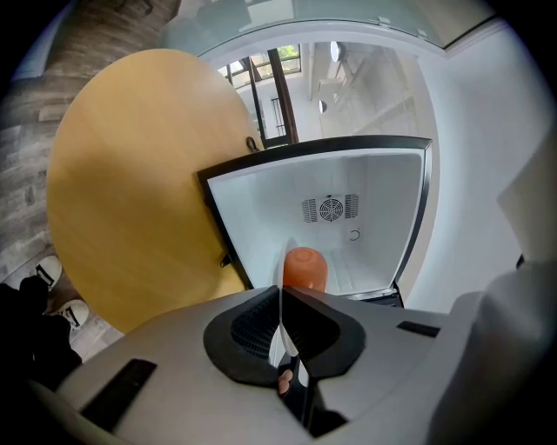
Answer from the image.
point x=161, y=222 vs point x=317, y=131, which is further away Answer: Point x=317, y=131.
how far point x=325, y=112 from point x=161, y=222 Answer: ~456.6 centimetres.
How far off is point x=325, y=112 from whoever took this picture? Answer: ~306.5 centimetres.
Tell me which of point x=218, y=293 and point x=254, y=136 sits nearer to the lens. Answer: Point x=218, y=293.
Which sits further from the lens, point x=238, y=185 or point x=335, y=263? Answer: Point x=335, y=263.
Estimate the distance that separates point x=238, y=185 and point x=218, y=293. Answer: ~28.1 centimetres.
